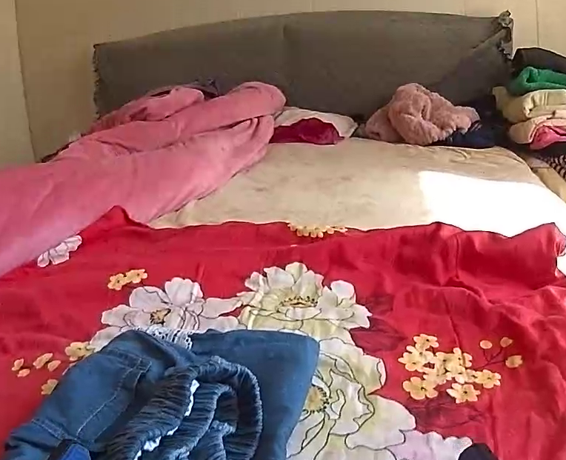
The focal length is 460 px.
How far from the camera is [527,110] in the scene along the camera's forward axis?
4.972 ft

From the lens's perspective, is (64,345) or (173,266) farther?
(173,266)

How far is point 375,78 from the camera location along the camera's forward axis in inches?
78.53

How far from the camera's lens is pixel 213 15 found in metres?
2.287

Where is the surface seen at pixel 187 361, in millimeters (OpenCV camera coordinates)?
(-73, 98, 327)

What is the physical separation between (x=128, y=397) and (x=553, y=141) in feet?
5.376

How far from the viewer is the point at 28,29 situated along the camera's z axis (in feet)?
8.151

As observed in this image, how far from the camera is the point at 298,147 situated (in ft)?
5.644

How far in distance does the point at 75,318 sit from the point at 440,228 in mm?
453

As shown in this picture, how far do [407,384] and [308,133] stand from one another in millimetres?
1555

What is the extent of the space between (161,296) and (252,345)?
0.183 m

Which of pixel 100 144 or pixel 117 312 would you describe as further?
pixel 100 144

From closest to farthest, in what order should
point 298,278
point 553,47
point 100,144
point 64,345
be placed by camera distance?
point 64,345 < point 298,278 < point 100,144 < point 553,47

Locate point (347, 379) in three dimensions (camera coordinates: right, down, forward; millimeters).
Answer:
(55, 124, 364)

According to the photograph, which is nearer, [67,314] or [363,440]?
[363,440]

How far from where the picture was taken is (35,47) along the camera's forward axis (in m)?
2.521

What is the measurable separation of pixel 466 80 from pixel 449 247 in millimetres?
1652

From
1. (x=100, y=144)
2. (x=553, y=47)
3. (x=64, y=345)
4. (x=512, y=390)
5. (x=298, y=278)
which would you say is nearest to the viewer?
(x=512, y=390)

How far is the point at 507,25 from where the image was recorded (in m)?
1.809

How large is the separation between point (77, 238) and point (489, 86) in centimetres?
184.6

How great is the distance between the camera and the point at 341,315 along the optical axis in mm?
457

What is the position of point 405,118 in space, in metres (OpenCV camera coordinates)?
(0.468, -0.445, 1.688)

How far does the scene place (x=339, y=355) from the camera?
39.3 cm
